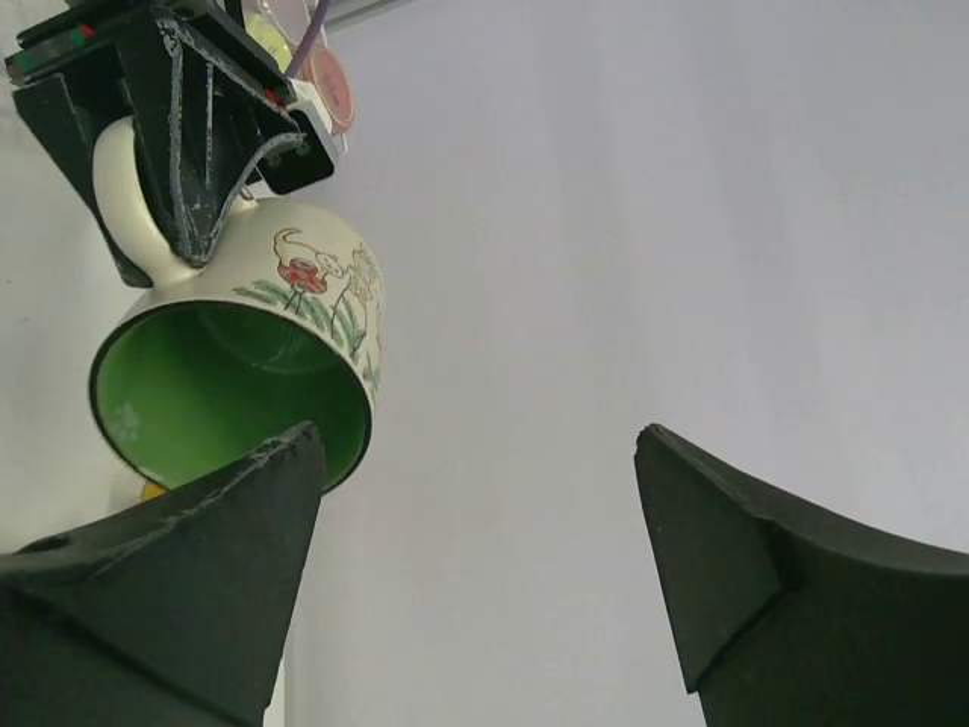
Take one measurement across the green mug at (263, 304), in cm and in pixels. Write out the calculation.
Real span ≈ 9.6 cm
Opposite edges: (136, 303), (381, 306)
Span in pixels = √((381 - 136)² + (306 - 303)²) = 245 px
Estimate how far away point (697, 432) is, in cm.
56.8
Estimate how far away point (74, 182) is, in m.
0.205
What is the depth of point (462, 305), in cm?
67.9
